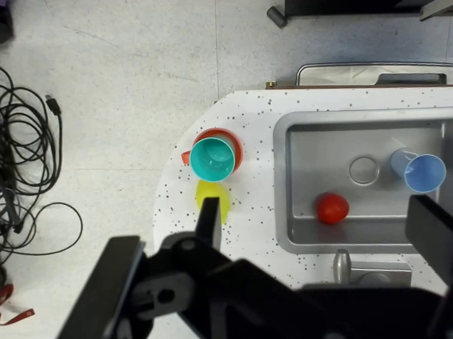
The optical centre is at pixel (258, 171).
Can you work out the 3D position of the red ball relative to the camera? Please use x right, y down, z forward and give the numbers in inches.
[4.1, 2.0, 18.4]
